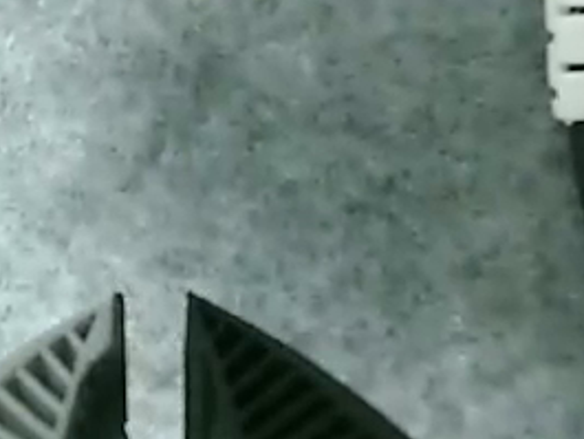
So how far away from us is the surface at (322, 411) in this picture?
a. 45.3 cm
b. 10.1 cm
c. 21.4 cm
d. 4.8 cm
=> b. 10.1 cm
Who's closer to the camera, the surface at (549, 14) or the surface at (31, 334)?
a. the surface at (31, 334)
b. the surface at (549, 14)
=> b. the surface at (549, 14)
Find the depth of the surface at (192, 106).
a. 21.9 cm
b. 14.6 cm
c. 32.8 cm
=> b. 14.6 cm
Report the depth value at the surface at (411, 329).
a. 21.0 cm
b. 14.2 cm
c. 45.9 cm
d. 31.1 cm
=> b. 14.2 cm
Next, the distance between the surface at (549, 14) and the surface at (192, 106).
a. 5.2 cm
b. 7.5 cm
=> a. 5.2 cm
